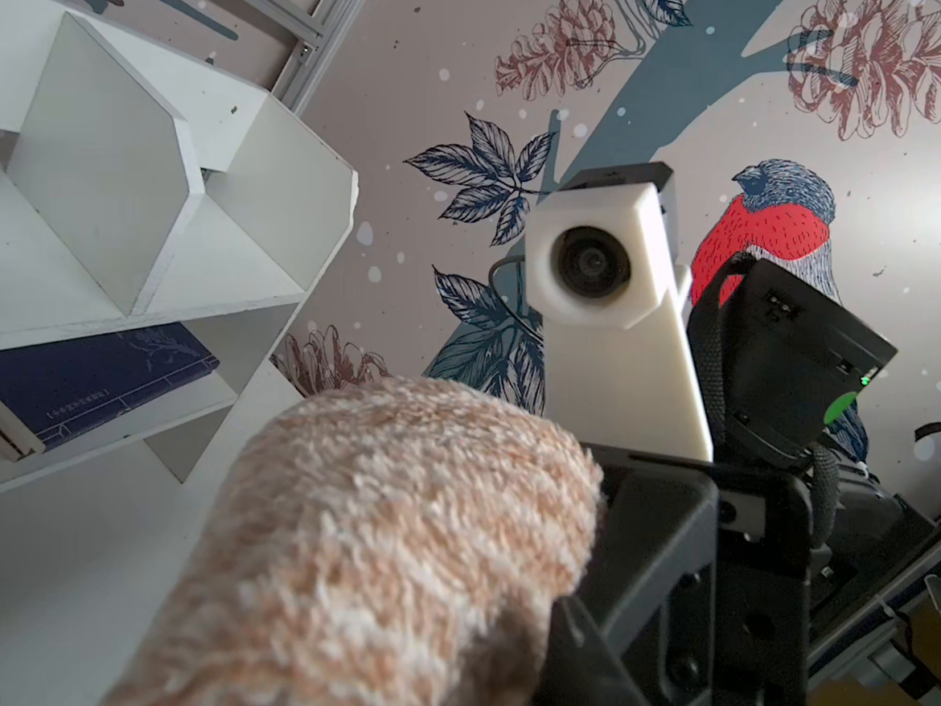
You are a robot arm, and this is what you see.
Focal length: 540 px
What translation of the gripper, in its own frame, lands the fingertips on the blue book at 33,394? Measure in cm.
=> left by 28.4, down by 12.7, forward by 24.1
